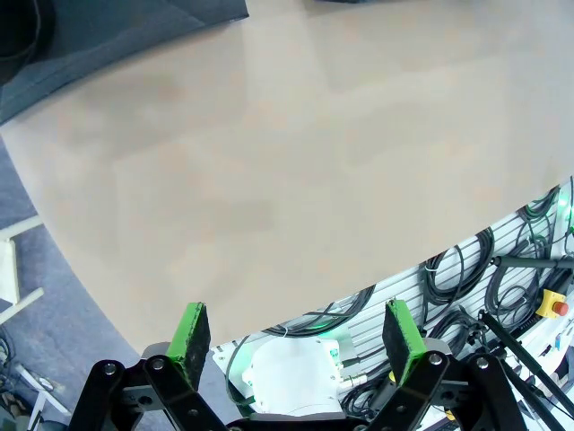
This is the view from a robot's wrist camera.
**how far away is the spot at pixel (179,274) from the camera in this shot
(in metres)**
Roughly 0.29 m.

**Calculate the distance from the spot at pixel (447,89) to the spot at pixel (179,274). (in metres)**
My estimate is 0.32 m.

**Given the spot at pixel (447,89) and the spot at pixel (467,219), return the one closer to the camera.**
The spot at pixel (447,89) is closer.

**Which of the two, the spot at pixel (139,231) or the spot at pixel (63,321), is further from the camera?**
The spot at pixel (63,321) is deeper.

